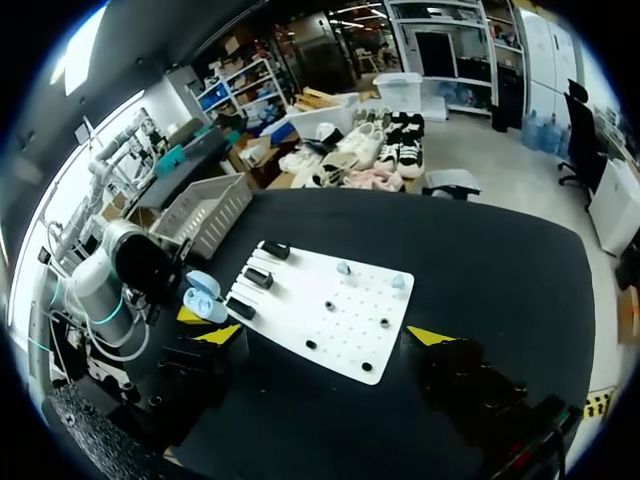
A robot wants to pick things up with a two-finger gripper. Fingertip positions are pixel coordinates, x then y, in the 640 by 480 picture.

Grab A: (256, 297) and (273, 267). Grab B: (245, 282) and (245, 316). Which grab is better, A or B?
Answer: A

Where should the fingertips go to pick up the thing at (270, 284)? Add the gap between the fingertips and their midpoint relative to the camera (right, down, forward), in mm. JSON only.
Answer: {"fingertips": [[260, 265], [262, 298]], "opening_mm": 68, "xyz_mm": [-108, 51, 349]}

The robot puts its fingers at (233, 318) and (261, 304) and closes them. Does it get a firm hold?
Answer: No

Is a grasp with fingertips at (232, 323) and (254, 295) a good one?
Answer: Yes

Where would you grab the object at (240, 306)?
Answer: [[237, 320], [249, 300]]

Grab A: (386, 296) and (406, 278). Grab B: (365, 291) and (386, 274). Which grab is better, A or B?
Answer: A

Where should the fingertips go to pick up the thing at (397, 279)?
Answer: [[385, 288], [412, 287]]

